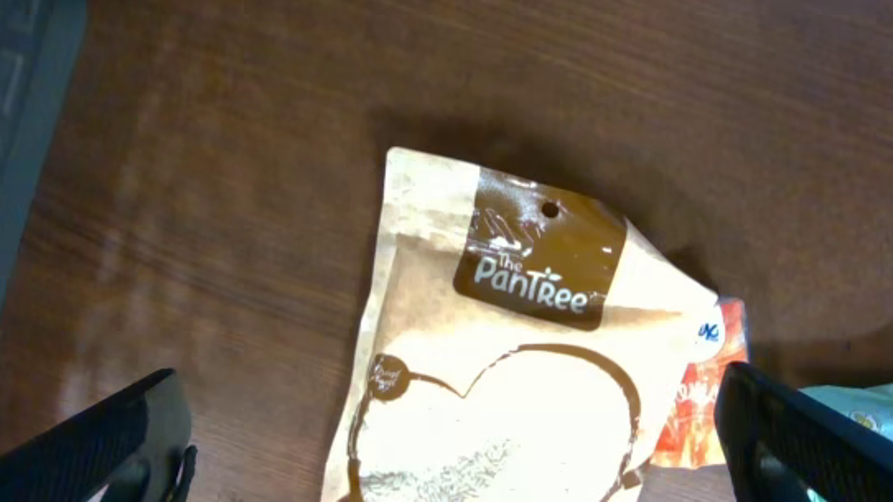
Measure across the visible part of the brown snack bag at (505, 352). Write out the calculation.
Physical size ≈ 15.1 cm
Opposite edges: (361, 324), (676, 387)
Size in the image = sqrt((676 - 361)^2 + (387 - 324)^2) = 321 px
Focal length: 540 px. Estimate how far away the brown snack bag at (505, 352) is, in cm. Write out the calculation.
Distance from the camera = focal length * physical size / size in the image = 540 * 15.1 / 321 = 25.4 cm
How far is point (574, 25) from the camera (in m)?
0.27
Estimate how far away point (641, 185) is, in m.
0.27
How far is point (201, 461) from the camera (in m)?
0.27
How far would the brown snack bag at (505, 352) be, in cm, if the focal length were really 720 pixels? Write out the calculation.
Distance from the camera = focal length * physical size / size in the image = 720 * 15.1 / 321 = 33.9 cm
